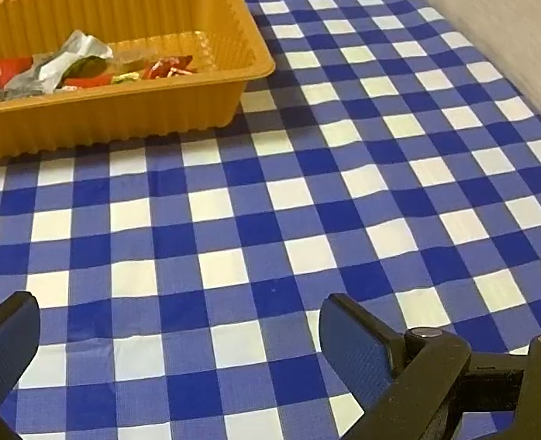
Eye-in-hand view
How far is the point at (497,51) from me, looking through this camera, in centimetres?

about 51.7 cm

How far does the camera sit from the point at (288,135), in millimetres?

about 447 mm

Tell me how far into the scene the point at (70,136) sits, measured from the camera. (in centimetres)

about 42.0 cm

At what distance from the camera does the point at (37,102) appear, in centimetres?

about 36.9 cm

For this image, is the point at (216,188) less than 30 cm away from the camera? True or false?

false

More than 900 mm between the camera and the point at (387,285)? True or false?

false

